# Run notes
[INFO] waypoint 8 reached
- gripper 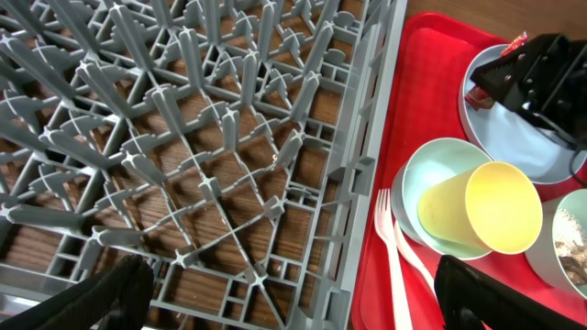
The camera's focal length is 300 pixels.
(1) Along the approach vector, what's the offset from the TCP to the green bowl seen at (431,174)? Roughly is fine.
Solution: 23cm.
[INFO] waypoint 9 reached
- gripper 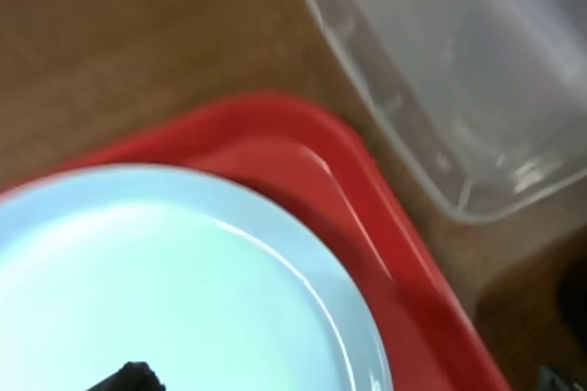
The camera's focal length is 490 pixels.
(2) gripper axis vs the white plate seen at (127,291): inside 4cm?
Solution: No.
